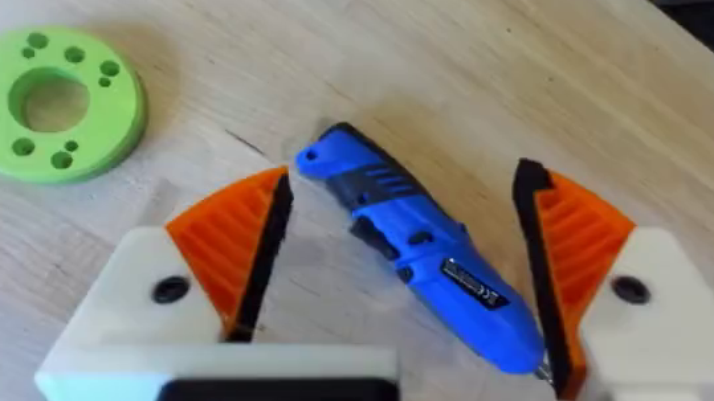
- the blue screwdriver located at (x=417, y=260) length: 8 inches
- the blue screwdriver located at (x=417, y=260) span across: 2 inches
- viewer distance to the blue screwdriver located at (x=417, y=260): 12 inches
